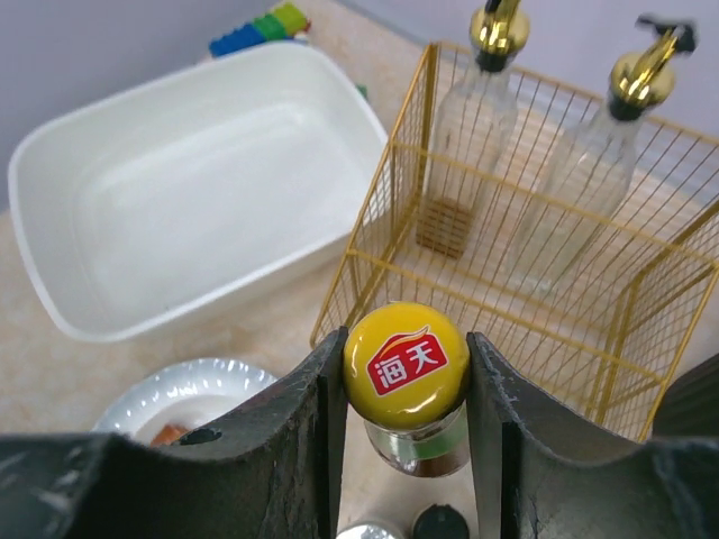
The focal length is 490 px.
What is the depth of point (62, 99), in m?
0.587
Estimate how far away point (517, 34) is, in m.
0.281
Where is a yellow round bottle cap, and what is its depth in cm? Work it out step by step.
Pixel: (407, 350)
Opposite edges: (406, 302), (406, 429)
Apparent size = 429 - 302 = 127 px
True size ≈ 3.2 cm
Distance from the camera = focal length × true size / apparent size = 490 × 3.2 / 127 = 12.3 cm
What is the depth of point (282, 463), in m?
0.067
